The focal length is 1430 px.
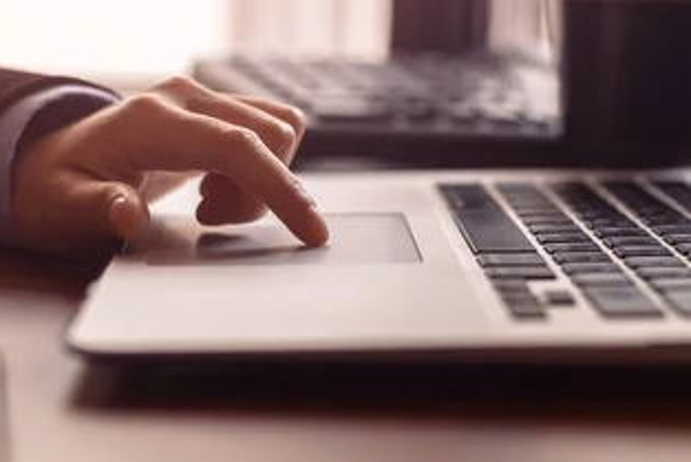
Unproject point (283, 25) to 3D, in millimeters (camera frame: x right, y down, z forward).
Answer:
(-89, -295, 2053)

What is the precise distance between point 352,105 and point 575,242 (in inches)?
15.5

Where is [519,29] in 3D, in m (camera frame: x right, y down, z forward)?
(0.20, -0.23, 1.63)

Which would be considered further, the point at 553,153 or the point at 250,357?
the point at 553,153

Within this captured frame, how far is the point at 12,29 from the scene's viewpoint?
1844 mm

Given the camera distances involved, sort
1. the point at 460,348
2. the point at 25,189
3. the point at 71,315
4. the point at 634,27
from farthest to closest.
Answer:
the point at 634,27 > the point at 25,189 > the point at 71,315 > the point at 460,348

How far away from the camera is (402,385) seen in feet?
1.60

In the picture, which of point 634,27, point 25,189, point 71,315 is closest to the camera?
point 71,315

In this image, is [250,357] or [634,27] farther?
[634,27]

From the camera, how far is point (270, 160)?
643 mm

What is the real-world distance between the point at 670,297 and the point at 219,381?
167 millimetres

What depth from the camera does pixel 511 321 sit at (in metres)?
0.50

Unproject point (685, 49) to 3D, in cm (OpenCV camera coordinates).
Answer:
(22, -12, 92)

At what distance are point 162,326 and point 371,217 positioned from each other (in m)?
0.23

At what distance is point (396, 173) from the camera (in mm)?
859

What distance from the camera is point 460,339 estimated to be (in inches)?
18.8

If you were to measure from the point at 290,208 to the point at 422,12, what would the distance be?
0.93m

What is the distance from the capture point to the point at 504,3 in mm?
1603

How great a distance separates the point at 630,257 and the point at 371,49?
1.21 metres

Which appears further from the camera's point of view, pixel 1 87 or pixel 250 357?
pixel 1 87

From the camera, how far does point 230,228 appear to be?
26.6 inches

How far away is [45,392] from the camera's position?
1.57ft

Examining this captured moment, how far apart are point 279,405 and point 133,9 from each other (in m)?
1.49
